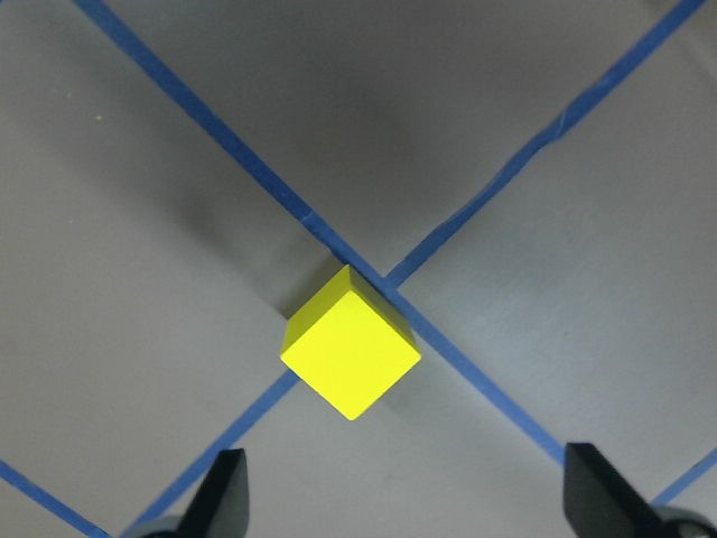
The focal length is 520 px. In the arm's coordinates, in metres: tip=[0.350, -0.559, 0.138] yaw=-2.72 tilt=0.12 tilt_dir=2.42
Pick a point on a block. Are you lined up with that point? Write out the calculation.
Block: pixel (350, 344)
Where the gripper would land: (378, 348)
Error right in the image ~ -0.013 m
Error up in the image ~ 0.003 m
Image right, in the arm's axes = (cos(yaw), sin(yaw)) = (cos(-2.72), sin(-2.72)) = (-0.912, -0.409)
Image up, in the arm's axes = (-sin(yaw), cos(yaw)) = (0.409, -0.912)
Move = error right * image right + error up * image up = -0.013 * (-0.912, -0.409) + 0.003 * (0.409, -0.912) = (0.013, 0.003) m
Goal = tip + move = (0.350, -0.559) + (0.013, 0.003) = (0.363, -0.556) m
Distance to move = sqrt(0.013**2 + 0.003**2) = 0.013 m
Lined up (within 0.02 m)? 0.013 < 0.02, so yes
